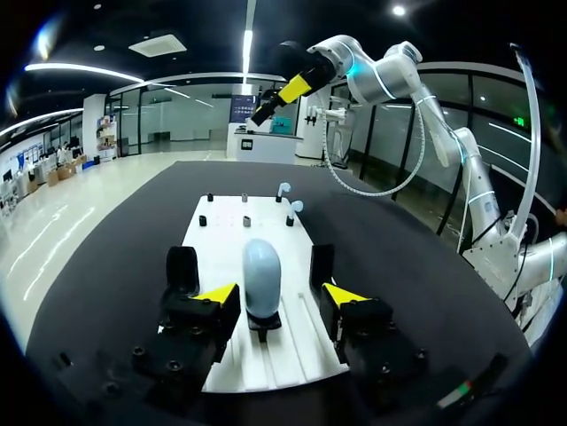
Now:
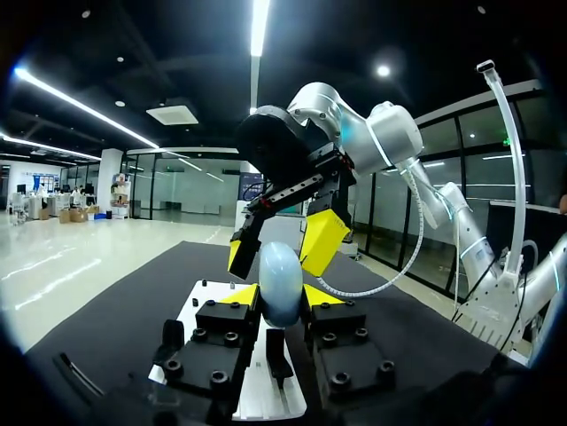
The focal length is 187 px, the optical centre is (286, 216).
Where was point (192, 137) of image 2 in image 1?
[180, 65]
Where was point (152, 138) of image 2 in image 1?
[136, 74]
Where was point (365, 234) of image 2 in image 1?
[360, 163]
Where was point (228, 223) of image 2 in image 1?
[219, 146]
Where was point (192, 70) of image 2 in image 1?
out of view
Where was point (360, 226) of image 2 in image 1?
[355, 154]
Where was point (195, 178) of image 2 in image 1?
[183, 106]
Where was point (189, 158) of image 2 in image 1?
[176, 86]
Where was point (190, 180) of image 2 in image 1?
[178, 108]
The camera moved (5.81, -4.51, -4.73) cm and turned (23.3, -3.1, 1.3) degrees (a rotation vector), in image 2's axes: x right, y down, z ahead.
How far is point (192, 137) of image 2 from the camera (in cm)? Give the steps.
Match in image 1: (180, 65)
Lens distortion: too large to triangulate
Depth ≈ 384.9 cm
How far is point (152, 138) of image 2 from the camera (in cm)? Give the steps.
Match in image 1: (136, 74)
Lens distortion: too large to triangulate
Depth ≈ 362.8 cm
